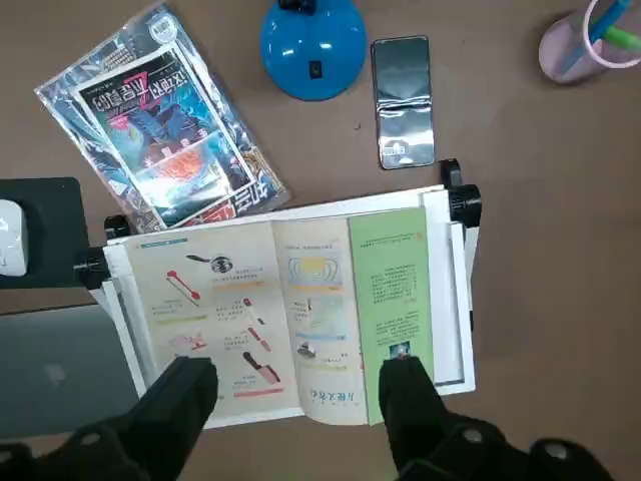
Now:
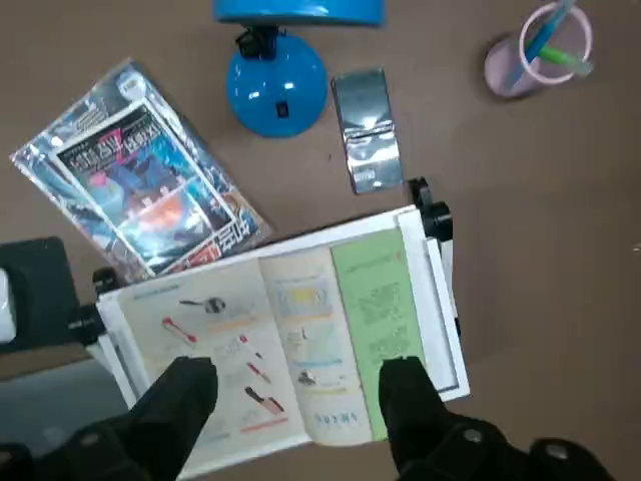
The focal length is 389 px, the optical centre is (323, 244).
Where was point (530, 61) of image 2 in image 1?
[592, 43]
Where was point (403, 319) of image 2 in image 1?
[415, 303]
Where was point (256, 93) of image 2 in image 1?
[291, 51]
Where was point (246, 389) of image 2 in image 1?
[245, 354]
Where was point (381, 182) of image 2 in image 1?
[410, 159]
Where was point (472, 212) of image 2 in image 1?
[502, 204]
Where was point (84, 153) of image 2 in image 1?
[108, 94]
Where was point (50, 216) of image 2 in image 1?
[69, 157]
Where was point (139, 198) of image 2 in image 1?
[159, 147]
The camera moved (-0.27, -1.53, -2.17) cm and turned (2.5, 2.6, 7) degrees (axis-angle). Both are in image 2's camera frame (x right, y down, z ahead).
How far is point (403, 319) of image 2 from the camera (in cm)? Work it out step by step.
In image 1: (415, 303)
Lens distortion: small
With the camera's turn undone = (415, 303) rotated by (-2.5, -2.6, -7) degrees = (405, 309)
Parallax in y = 309 - 319 = -10 px
Pixels from centre = 309 - 244 = 65 px
Depth = (focal length * move down - pixels from centre * move ahead) / parallax = (389 * (-1.53) - 65 * (-2.17)) / (-10) = (-595.17 - (-141.05)) / (-10) = -454.12 / (-10) = 45.4 cm
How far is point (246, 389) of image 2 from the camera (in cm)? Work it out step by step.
In image 1: (245, 354)
Lens distortion: small
With the camera's turn undone = (245, 354) rotated by (-2.5, -2.6, -7) degrees = (241, 384)
Parallax in x = 241 - 246 = -5 px, too small to triangulate
Depth by eye ~ 47.9 cm
